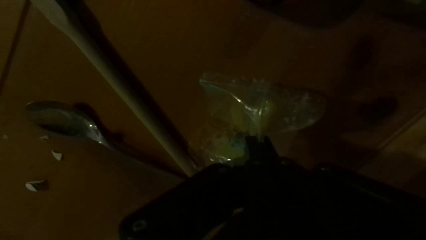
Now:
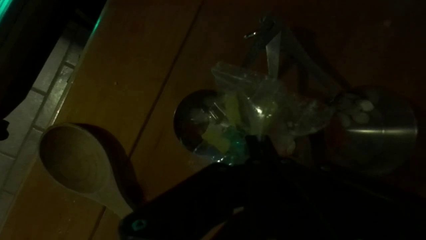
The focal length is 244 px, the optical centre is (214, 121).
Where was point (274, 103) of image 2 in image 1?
moved
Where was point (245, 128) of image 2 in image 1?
moved
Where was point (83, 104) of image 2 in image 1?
out of view
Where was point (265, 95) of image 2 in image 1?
moved
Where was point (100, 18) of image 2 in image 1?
out of view
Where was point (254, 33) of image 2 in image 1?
out of view
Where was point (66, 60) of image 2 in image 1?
out of view
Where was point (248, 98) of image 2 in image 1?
moved
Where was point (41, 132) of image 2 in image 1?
out of view
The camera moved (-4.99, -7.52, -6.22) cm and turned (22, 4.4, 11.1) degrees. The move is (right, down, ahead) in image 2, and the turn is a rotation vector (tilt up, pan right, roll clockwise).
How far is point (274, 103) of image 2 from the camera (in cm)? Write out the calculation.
Match in image 1: it moved, so can't triangulate
Depth by eye ≈ 16.9 cm
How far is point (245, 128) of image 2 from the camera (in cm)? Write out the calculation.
Match in image 1: it moved, so can't triangulate
Depth by eye ≈ 17.5 cm
